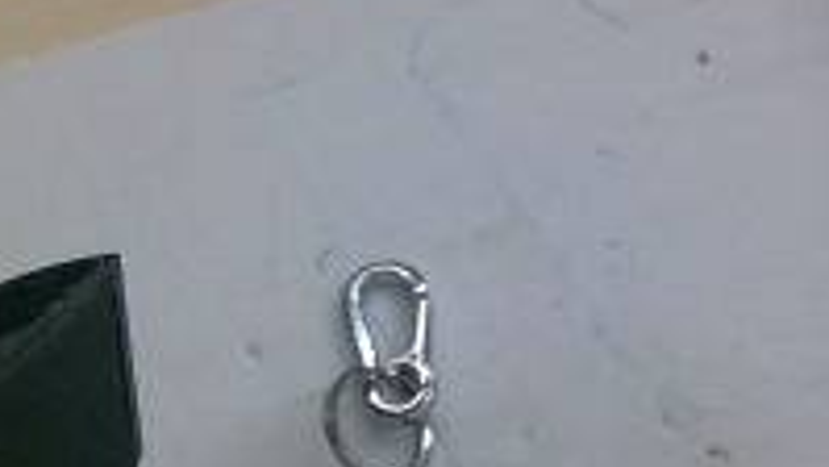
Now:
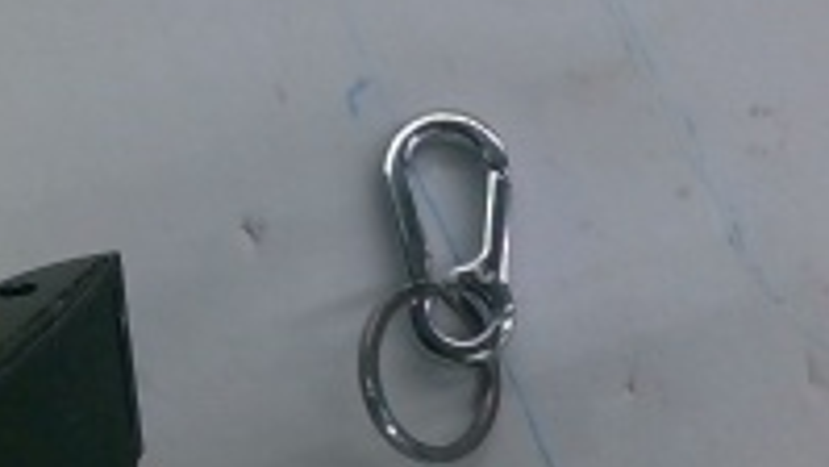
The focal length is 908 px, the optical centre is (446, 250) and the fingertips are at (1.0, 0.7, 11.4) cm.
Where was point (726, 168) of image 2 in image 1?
[591, 284]
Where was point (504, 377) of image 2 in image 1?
[433, 433]
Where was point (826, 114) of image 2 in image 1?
[663, 242]
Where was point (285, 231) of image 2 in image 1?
[277, 350]
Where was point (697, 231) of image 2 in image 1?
[571, 327]
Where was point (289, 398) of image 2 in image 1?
[280, 459]
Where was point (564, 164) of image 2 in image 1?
[472, 290]
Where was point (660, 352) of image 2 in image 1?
[548, 410]
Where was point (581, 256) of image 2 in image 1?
[486, 349]
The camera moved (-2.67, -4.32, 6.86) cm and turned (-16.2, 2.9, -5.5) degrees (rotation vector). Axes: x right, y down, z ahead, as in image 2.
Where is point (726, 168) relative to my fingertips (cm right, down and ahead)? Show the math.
In image 1: (591, 284)
Lens distortion: small
Without the rotation = (591, 284) rotated by (16.2, -2.9, 5.5) degrees = (556, 36)
Shift in x = 556 - 726 = -170 px
Pixels from centre = 556 - 446 = 110 px
Depth = (focal length * move right - pixels from centre * move ahead) / shift = (908 * (-2.67) - 110 * 6.86) / (-170) = (-2424.36 - 754.6) / (-170) = -3178.96 / (-170) = 18.7 cm
Right of the camera = (x - centre x) * depth / focal length = (726 - 446) * 18.7 / 908 = 5.8 cm
Down from the camera = (y - centre y) * depth / focal length = (168 - 250) * 18.7 / 908 = -1.7 cm
From the fingertips = (right, down, depth) - fingertips = (5.8, -1.7, 18.7) - (1.0, 0.7, 11.4) = (4.8, -2.4, 7.3) cm
Between the fingers? no
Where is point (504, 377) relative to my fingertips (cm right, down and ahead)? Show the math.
In image 1: (433, 433)
Lens distortion: small
Without the rotation = (433, 433) rotated by (16.2, -2.9, 5.5) degrees = (382, 170)
Shift in y = 170 - 377 = -207 px
Pixels from centre = 170 - 250 = -80 px
Depth = (focal length * move down - pixels from centre * move ahead) / shift = (908 * (-4.32) - (-80) * 6.86) / (-207) = (-3922.56 - (-548.8)) / (-207) = -3373.76 / (-207) = 16.3 cm
Right of the camera = (x - centre x) * depth / focal length = (504 - 446) * 16.3 / 908 = 1.0 cm
Down from the camera = (y - centre y) * depth / focal length = (377 - 250) * 16.3 / 908 = 2.3 cm
From the fingertips = (right, down, depth) - fingertips = (1.0, 2.3, 16.3) - (1.0, 0.7, 11.4) = (0.0, 1.6, 4.9) cm
Between the fingers? no
